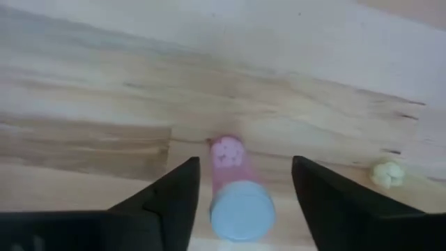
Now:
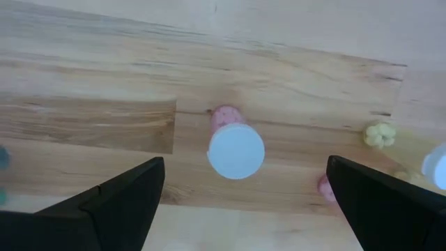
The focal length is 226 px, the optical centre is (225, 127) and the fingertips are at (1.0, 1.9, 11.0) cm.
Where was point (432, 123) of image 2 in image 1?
[443, 165]
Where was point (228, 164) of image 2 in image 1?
[233, 228]
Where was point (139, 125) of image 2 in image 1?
[128, 152]
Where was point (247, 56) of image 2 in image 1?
[255, 84]
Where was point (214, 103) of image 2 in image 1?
[214, 132]
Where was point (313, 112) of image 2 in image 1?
[322, 147]
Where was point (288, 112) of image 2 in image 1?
[295, 145]
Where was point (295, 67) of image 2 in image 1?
[308, 98]
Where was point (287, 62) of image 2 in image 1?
[299, 92]
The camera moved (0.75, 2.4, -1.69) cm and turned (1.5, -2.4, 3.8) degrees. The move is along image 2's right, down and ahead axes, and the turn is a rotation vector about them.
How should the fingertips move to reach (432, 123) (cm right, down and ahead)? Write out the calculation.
In image 1: (443, 165)
Lens distortion: small
With the camera's turn undone = (443, 165) rotated by (-1.5, 2.4, -3.8) degrees = (465, 157)
Shift in y = 157 - 123 = 34 px
Pixels from centre = 157 - 127 = 30 px
Depth = (focal length * move down - pixels from centre * move ahead) / shift = (226 * 2.4 - 30 * (-1.69)) / 34 = (542.4 - (-50.7)) / 34 = 593.1 / 34 = 17.4 cm
Right of the camera ~ 16.2 cm
Down from the camera ~ -0.3 cm
Offset = (right, down, depth) - fingertips = (16.2, -0.3, 17.4) - (1.0, 1.9, 11.0) = (15.2, -2.2, 6.4) cm
Would the fingertips close on that exact spot? no
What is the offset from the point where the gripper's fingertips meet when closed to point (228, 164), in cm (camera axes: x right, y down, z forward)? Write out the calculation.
In image 1: (233, 228)
Lens distortion: small
With the camera's turn undone = (233, 228) rotated by (-1.5, 2.4, -3.8) degrees = (250, 234)
Shift in y = 234 - 164 = 70 px
Pixels from centre = 234 - 127 = 107 px
Depth = (focal length * move down - pixels from centre * move ahead) / shift = (226 * 2.4 - 107 * (-1.69)) / 70 = (542.4 - (-180.83)) / 70 = 723.23 / 70 = 10.3 cm
Right of the camera = (x - centre x) * depth / focal length = (228 - 225) * 10.3 / 226 = 0.1 cm
Down from the camera = (y - centre y) * depth / focal length = (164 - 127) * 10.3 / 226 = 1.7 cm
Offset = (right, down, depth) - fingertips = (0.1, 1.7, 10.3) - (1.0, 1.9, 11.0) = (-0.9, -0.2, -0.7) cm
Would the fingertips close on that exact spot? yes
